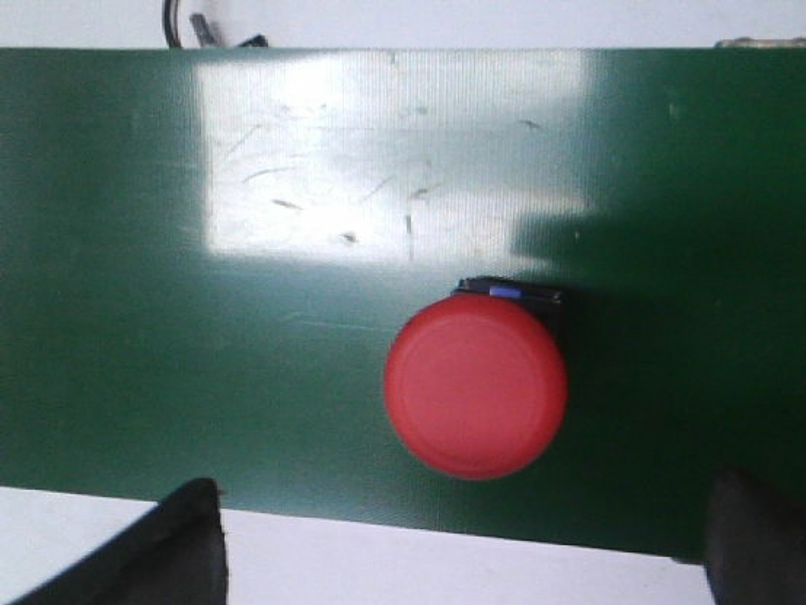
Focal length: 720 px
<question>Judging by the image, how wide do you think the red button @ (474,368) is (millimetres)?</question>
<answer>roughly 37 mm</answer>
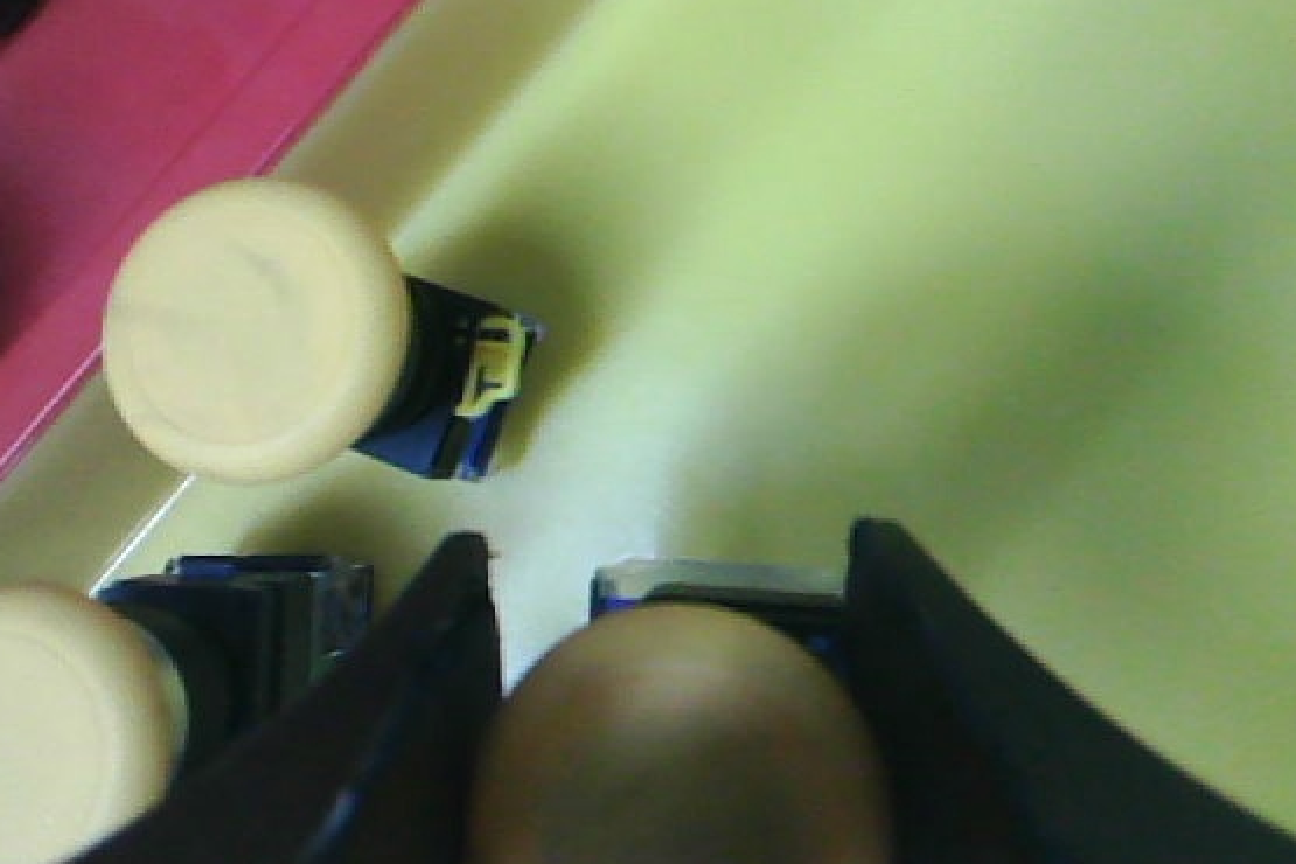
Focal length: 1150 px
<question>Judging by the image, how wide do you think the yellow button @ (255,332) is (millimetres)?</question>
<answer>roughly 38 mm</answer>
